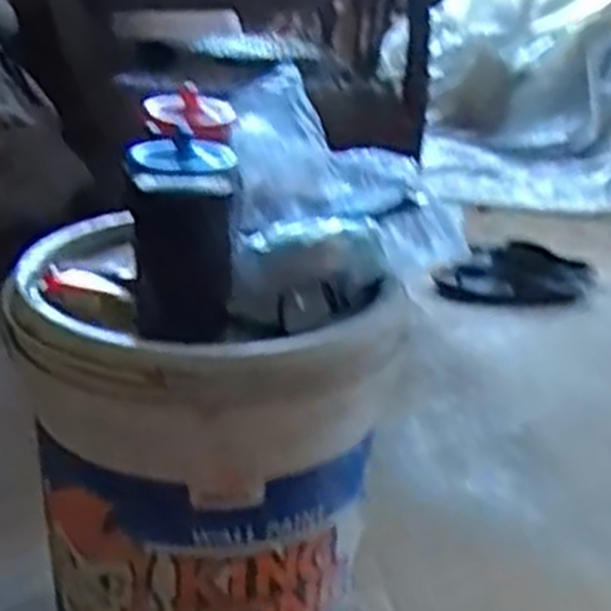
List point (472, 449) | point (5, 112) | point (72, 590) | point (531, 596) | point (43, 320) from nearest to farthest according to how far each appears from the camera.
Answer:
1. point (43, 320)
2. point (72, 590)
3. point (531, 596)
4. point (472, 449)
5. point (5, 112)

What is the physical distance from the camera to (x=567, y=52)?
229.5cm

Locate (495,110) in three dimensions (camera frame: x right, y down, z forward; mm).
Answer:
(445, -459, 2391)

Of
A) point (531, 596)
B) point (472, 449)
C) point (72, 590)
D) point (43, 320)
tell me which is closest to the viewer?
point (43, 320)

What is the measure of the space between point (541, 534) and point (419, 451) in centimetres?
19.9

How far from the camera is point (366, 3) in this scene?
68.65 inches

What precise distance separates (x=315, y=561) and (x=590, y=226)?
4.529ft

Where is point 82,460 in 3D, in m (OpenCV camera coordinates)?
(-0.169, 0.117, 0.740)

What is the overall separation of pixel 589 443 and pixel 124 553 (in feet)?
2.413

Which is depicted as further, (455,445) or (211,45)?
(211,45)

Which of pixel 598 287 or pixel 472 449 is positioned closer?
pixel 472 449

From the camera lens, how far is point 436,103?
240.4 cm

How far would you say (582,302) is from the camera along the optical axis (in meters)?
1.673

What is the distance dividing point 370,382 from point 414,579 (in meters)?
0.348

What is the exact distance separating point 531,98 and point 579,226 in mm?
464

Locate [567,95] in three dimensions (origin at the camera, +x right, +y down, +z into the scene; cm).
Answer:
(58.3, -47.0, 228.9)

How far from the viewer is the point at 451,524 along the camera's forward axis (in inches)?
40.67

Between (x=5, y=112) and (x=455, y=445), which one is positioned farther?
(x=5, y=112)

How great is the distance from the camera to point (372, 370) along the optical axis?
72.9 cm

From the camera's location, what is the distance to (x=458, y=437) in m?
1.285

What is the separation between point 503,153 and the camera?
235.4 cm

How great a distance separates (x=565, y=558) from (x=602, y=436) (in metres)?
0.267

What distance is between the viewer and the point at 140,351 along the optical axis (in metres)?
0.658
